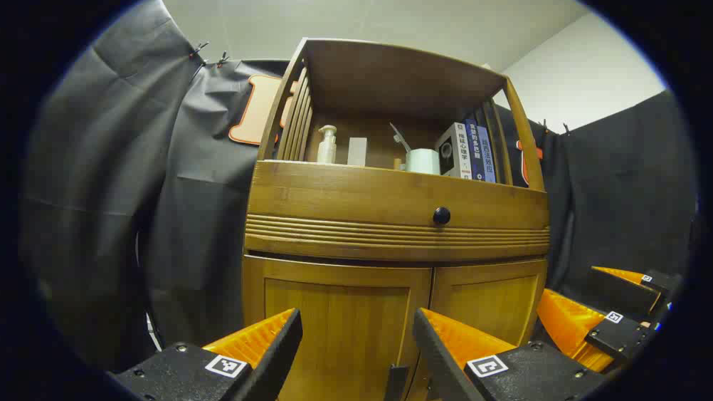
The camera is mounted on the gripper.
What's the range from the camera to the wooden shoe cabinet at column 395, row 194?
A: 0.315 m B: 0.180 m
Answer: A
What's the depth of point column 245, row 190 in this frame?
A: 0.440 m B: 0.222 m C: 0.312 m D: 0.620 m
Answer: D
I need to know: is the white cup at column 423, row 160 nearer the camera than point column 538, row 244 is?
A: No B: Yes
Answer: A
